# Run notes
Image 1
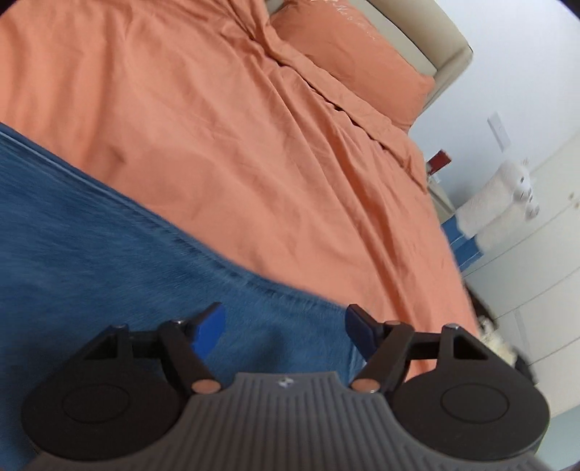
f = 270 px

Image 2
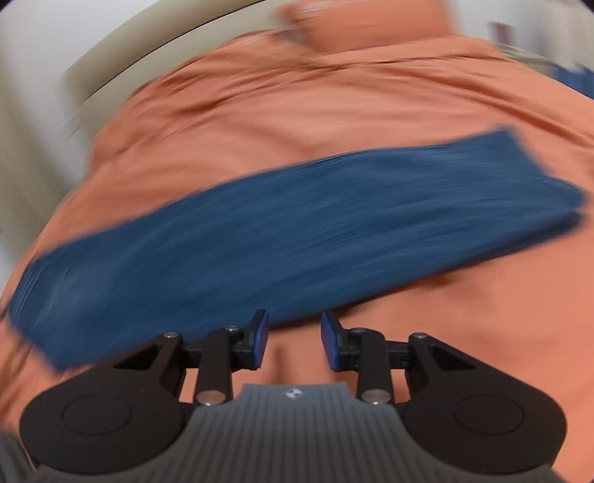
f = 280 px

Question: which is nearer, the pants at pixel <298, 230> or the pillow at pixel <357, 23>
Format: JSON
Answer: {"result": "pants"}

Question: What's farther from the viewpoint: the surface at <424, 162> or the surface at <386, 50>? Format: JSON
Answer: {"result": "surface at <386, 50>"}

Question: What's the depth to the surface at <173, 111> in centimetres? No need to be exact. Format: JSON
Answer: {"result_cm": 79}

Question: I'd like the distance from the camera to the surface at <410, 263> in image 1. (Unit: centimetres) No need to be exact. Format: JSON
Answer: {"result_cm": 32}

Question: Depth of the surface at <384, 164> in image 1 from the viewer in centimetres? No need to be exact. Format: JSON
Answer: {"result_cm": 54}

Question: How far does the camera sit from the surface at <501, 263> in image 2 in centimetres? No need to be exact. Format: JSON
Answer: {"result_cm": 17}

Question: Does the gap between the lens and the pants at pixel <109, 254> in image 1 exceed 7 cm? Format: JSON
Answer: {"result": true}

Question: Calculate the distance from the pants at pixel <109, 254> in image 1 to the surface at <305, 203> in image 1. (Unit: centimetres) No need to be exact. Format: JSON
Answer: {"result_cm": 20}

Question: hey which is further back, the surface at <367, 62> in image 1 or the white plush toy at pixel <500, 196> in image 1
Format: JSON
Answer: {"result": "white plush toy at pixel <500, 196> in image 1"}

